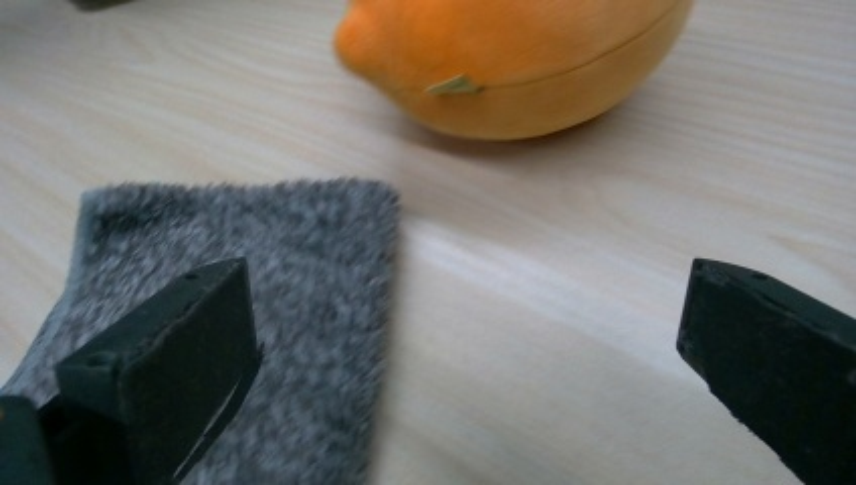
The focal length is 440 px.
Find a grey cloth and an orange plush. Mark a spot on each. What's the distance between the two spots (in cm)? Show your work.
Grey cloth: at (309, 229), depth ≈ 16.9 cm
Orange plush: at (503, 69), depth ≈ 15.1 cm
Difference across the image ≈ 9.0 cm
Depth difference = 16.9 - 15.1 = 1.8 cm
Straight-line distance = √(difference across the image² + depth difference²) = √(9.0² + 1.8²) = 9.2 cm
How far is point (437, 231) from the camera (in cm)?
18.6
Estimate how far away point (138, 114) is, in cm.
26.2
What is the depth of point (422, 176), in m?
0.20
